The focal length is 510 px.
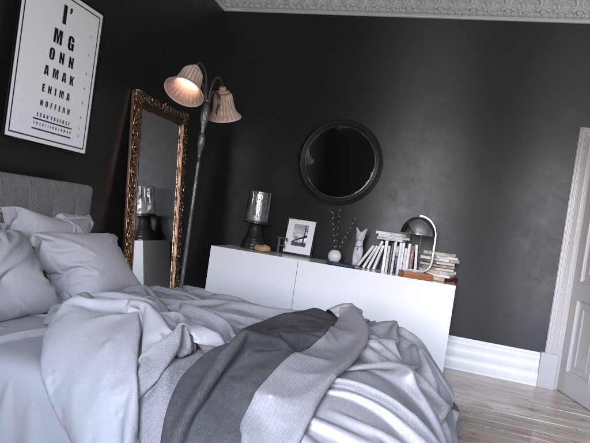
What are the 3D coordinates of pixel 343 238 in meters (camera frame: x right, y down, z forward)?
(0.50, 0.07, 5.21)

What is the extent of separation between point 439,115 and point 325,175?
1325mm

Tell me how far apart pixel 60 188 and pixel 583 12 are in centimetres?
493

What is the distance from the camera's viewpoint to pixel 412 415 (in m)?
1.91

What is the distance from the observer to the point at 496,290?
5086 millimetres

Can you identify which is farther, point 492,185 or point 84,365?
point 492,185

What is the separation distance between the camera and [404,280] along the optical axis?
184 inches

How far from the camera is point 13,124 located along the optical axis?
3211mm

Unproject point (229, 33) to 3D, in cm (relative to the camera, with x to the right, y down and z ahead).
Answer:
(-75, -228, 587)

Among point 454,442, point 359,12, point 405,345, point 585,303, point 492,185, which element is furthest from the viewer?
point 359,12

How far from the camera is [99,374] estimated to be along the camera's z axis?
183 cm

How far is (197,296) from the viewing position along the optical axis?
3.32 meters

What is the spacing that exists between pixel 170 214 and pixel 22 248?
98.6 inches

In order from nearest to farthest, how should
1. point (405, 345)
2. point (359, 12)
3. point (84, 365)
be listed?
point (84, 365), point (405, 345), point (359, 12)

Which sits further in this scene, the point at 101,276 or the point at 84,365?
the point at 101,276

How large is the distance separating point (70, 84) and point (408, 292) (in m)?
3.25

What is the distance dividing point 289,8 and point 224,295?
374 centimetres

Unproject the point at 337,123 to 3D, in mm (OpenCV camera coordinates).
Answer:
(454, -1156, 5474)

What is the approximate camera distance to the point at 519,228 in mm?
5043

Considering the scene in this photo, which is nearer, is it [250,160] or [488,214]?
[488,214]

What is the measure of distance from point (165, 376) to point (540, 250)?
4.26 m

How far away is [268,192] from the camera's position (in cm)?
572

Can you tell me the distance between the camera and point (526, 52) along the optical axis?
199 inches
